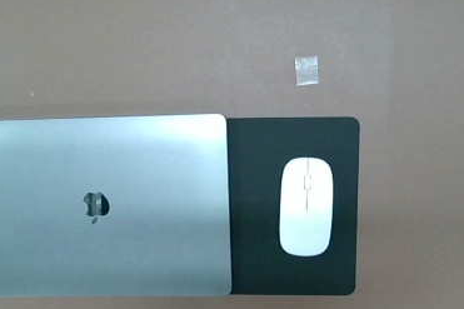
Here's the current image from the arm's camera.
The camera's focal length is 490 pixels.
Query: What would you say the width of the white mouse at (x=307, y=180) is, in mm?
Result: My estimate is 58 mm.
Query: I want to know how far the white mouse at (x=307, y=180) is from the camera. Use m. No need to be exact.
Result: 0.55 m from the camera.
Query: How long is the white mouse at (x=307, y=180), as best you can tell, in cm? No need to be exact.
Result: Best guess, 11 cm.
